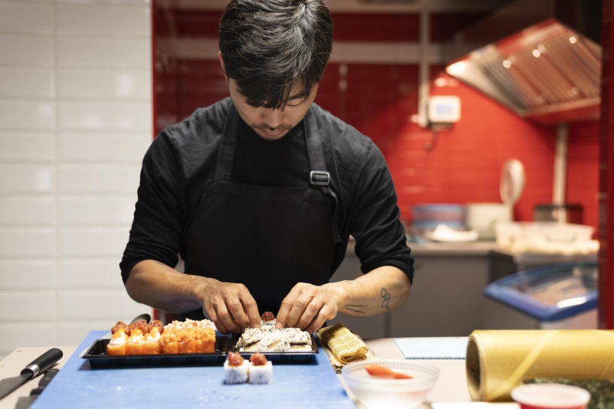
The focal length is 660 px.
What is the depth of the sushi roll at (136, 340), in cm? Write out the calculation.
Edges: (136, 328), (133, 355)
Actual size ≈ 5.7 cm
Size in the image = √((136 - 133)² + (355 - 328)²) = 27 px
Depth = focal length · actual size / size in the image = 660 · 5.7 / 27 = 139.3 cm
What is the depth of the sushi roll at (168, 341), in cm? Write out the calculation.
Edges: (169, 331), (169, 354)
Actual size ≈ 4.9 cm
Size in the image = 354 - 331 = 23 px
Depth = focal length · actual size / size in the image = 660 · 4.9 / 23 = 140.6 cm
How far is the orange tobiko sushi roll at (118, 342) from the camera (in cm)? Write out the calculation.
Edges: (120, 330), (119, 355)
Actual size ≈ 5.3 cm
Size in the image = √((120 - 119)² + (355 - 330)²) = 25 px
Depth = focal length · actual size / size in the image = 660 · 5.3 / 25 = 139.9 cm
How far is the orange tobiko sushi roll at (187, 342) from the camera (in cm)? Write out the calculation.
Edges: (188, 328), (186, 354)
Actual size ≈ 5.5 cm
Size in the image = √((188 - 186)² + (354 - 328)²) = 26 px
Depth = focal length · actual size / size in the image = 660 · 5.5 / 26 = 139.6 cm
